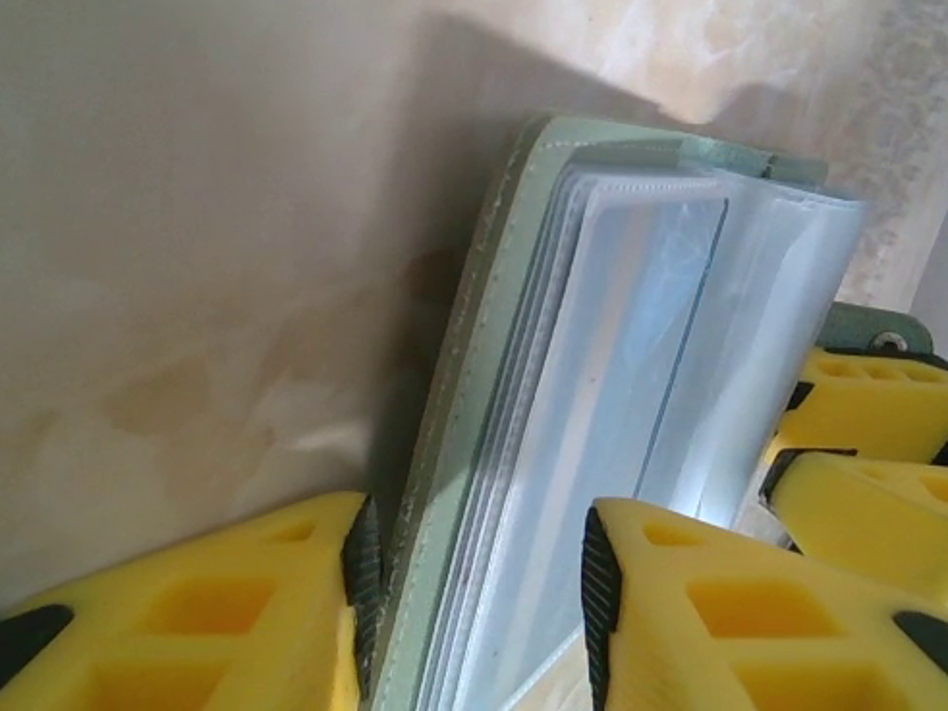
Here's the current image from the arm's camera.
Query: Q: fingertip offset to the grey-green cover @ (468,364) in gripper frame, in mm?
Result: left 2 millimeters; up 21 millimeters; forward 5 millimeters
